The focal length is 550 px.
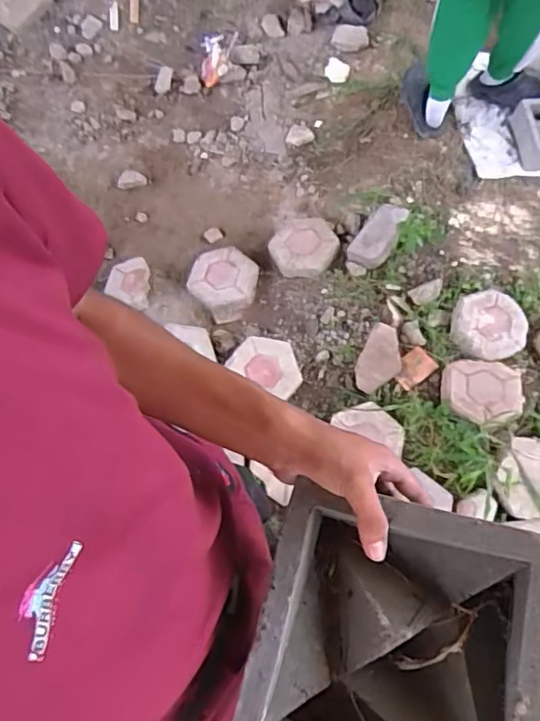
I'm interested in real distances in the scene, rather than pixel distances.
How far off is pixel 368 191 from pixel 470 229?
13.32 inches

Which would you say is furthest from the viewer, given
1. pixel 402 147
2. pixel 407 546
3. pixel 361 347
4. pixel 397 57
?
pixel 397 57

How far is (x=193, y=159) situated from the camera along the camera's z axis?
1.905 metres

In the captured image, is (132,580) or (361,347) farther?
(361,347)

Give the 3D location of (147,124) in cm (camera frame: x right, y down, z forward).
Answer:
(-43.1, -83.3, 194.9)

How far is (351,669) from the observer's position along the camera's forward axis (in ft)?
1.338

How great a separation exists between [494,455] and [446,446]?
117mm

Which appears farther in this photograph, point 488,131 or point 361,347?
point 488,131

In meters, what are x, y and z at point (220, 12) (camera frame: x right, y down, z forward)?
(-0.179, -1.275, 2.011)

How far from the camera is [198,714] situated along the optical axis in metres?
0.451

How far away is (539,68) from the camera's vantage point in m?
1.761

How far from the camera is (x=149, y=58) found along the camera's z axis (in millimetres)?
2008

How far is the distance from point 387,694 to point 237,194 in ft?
5.486

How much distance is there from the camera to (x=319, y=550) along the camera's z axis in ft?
1.482

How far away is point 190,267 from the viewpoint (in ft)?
5.577

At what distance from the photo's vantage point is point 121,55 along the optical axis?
2015 mm

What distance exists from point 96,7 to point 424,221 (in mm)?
1489

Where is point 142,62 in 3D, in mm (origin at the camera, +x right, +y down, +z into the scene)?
(-460, -1079, 1998)

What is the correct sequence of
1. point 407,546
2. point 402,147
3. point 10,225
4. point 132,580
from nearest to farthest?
point 10,225, point 132,580, point 407,546, point 402,147

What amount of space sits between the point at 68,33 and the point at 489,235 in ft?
5.439

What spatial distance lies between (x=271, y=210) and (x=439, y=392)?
0.798m

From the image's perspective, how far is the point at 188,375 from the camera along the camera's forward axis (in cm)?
45.4

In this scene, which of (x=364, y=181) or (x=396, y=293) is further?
(x=364, y=181)
